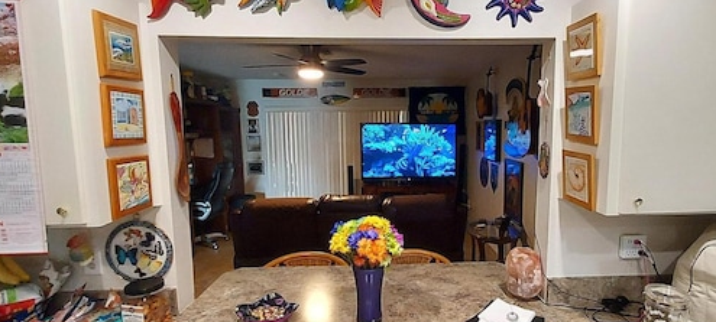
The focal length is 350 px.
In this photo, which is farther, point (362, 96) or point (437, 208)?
point (362, 96)

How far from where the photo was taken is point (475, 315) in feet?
4.62

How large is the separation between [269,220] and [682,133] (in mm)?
2853

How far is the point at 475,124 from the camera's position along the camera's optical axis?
15.5ft

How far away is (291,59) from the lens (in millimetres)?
3735

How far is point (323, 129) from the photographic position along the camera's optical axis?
5.49 meters

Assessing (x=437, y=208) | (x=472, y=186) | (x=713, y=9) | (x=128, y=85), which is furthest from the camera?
(x=472, y=186)

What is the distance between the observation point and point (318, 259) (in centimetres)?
211

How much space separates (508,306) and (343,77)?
14.2 feet

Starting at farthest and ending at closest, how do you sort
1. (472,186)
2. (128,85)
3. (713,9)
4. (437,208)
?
(472,186) → (437,208) → (128,85) → (713,9)

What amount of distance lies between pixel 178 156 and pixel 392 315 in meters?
1.12

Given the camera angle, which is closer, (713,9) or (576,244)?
(713,9)

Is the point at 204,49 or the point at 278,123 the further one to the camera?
the point at 278,123

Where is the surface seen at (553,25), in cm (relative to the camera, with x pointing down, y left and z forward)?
(-55, -79, 133)

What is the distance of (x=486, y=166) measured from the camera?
4180 millimetres

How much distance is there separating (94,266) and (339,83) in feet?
13.9

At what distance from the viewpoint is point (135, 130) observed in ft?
4.56

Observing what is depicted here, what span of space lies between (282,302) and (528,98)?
7.42 ft

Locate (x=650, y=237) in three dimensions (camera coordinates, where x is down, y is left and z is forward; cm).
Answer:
(33, -126, 138)

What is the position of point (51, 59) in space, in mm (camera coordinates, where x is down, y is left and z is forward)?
(-308, 917, 1179)

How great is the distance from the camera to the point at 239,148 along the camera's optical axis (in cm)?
557

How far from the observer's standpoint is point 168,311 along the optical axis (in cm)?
147

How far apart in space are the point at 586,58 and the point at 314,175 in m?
4.70
